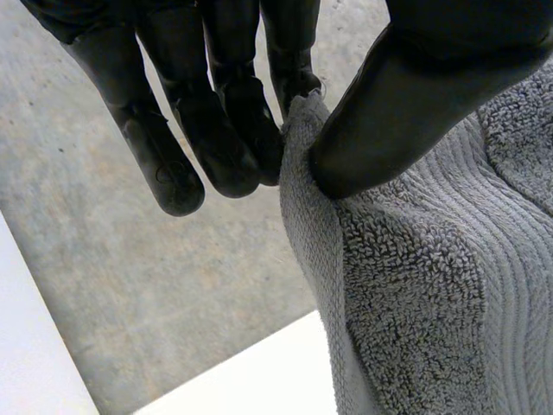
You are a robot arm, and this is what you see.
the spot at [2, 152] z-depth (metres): 0.569
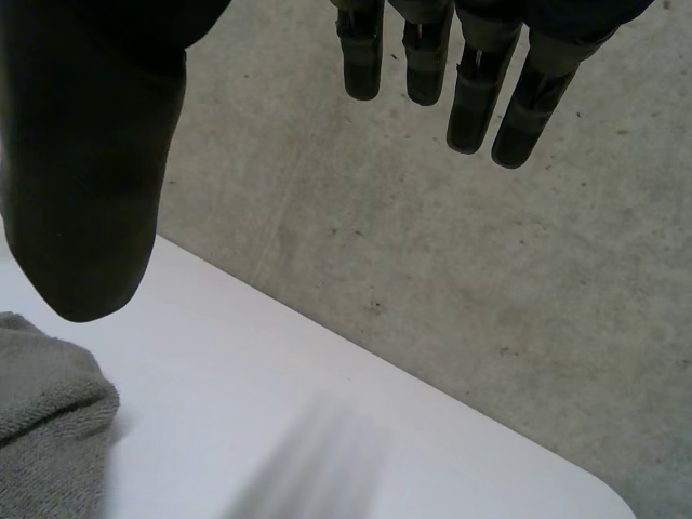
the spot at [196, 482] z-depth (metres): 0.376
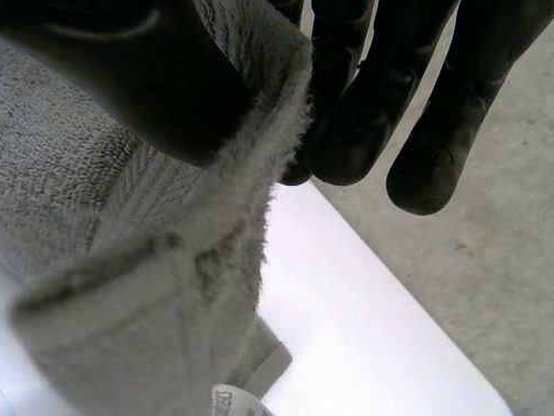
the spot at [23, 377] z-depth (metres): 0.254
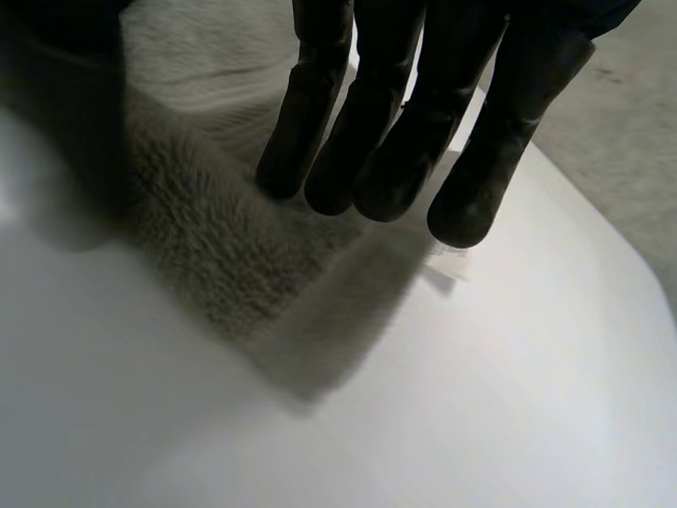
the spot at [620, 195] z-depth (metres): 0.525
